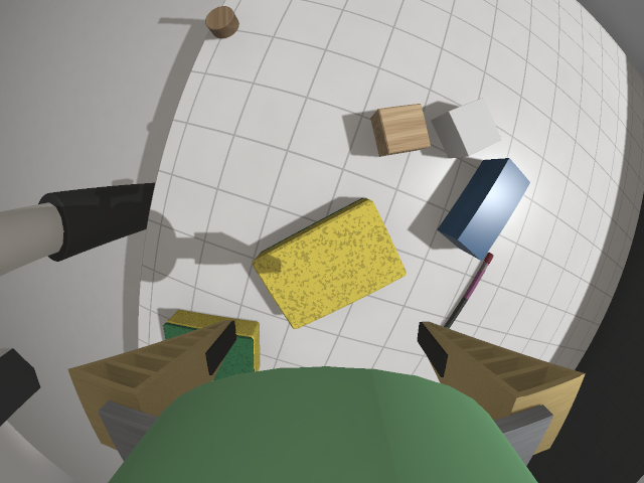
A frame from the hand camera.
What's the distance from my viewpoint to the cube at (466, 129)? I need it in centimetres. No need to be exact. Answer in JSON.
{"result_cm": 20}
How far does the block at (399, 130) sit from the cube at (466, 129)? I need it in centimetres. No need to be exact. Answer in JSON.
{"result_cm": 6}
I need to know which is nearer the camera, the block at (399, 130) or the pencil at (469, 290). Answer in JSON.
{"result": "block"}
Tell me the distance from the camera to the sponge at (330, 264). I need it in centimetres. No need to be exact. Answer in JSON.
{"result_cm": 23}
